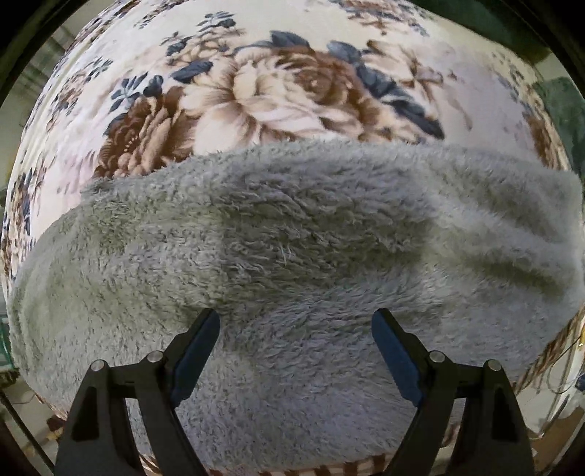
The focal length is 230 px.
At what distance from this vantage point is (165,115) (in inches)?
6.58

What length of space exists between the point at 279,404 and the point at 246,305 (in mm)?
73

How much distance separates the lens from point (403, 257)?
130 millimetres

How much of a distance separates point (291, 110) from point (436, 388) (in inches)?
8.04

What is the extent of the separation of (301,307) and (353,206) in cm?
6.6

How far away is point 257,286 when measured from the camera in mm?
129

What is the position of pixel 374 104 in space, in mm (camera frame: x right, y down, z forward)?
(72, -130, 161)

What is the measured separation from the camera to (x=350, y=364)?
4.92 inches

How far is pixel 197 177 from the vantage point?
12.9cm

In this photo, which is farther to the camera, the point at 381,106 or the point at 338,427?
the point at 381,106

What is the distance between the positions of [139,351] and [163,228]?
4.15 inches

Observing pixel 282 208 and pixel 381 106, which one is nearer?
pixel 282 208

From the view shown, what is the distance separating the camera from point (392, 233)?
12.7 cm

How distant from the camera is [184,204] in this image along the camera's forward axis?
0.422ft

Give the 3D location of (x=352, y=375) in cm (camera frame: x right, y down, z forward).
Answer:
(3.8, 8.1, 12.4)

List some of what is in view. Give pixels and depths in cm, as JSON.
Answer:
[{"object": "grey fluffy pants", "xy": [292, 264], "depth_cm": 12.8}, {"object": "floral blanket", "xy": [263, 99], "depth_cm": 16.6}]

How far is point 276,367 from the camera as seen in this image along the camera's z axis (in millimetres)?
127
